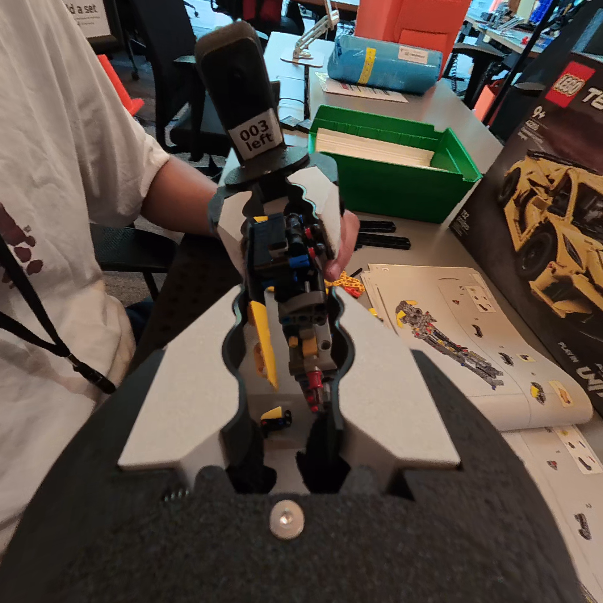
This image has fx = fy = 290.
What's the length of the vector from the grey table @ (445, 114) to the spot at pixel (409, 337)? Estimated: 99.4 cm.
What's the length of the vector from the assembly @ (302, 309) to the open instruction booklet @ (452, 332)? Estimated: 34.5 cm.
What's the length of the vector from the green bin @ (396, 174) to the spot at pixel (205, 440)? Estimated: 54.2 cm.
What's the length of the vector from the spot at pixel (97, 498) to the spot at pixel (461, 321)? Estimated: 46.3 cm.
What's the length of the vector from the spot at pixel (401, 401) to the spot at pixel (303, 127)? Estimated: 83.2 cm.
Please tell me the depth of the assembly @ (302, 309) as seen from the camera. Somewhere near 13.8 cm.
